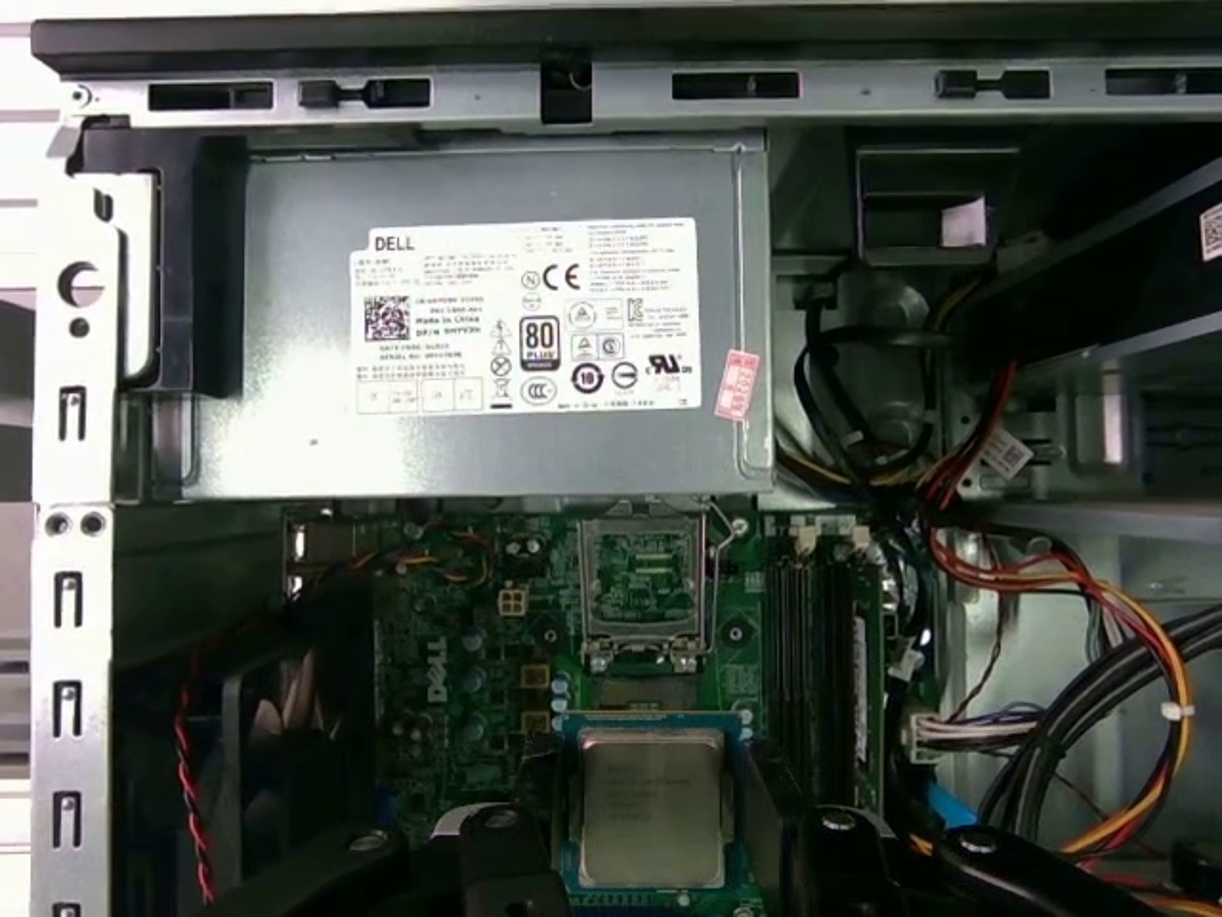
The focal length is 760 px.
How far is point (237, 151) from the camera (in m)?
0.17
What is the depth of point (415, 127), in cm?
16.1
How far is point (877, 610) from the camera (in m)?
0.27
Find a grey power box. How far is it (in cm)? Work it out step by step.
Location: (524, 316)
Endpoints: (245, 323), (768, 312)
Size in the image = √((768 − 245)² + (323 − 312)²) = 523 px
True size ≈ 11.6 cm
Depth = focal length × true size ÷ size in the image = 760 × 11.6 ÷ 523 = 16.9 cm
